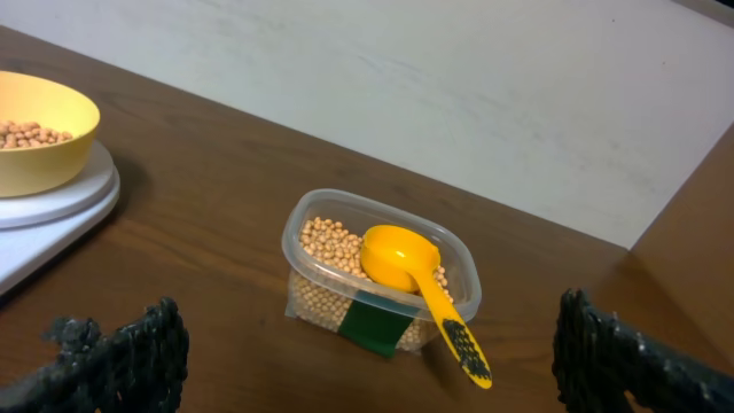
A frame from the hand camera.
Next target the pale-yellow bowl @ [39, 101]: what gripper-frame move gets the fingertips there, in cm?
26.6 left, then 2.3 up, then 23.5 forward
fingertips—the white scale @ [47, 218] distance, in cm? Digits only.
27.5
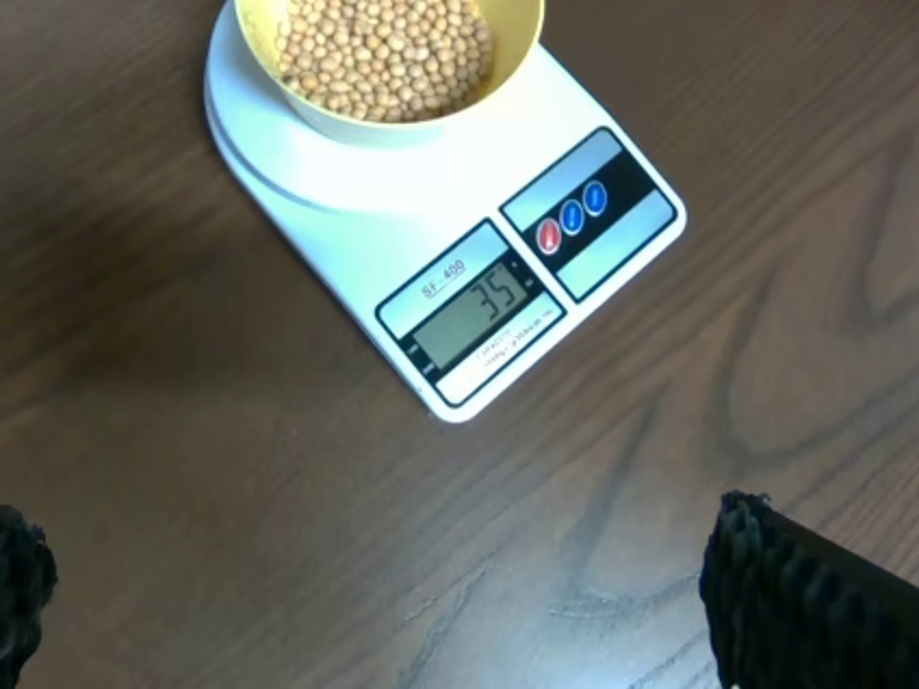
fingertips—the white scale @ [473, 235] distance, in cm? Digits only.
22.7
